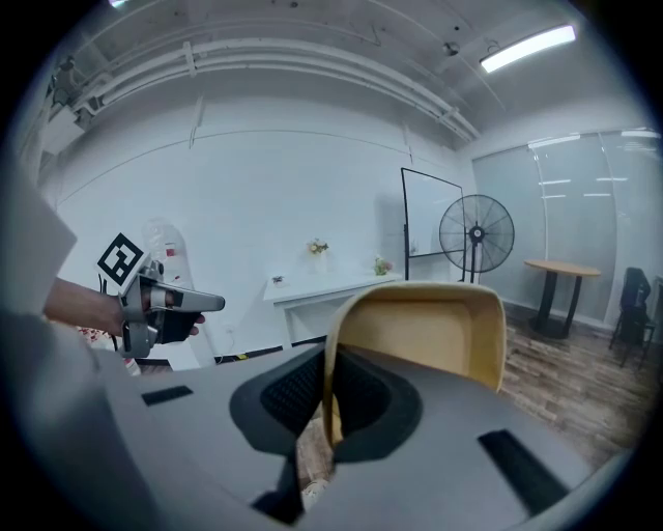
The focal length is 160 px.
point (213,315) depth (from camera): 117.9 cm
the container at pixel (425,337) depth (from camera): 13.5 cm
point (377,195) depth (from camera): 161.1 cm
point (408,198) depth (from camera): 139.0 cm
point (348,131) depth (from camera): 141.3 cm
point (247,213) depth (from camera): 119.9 cm
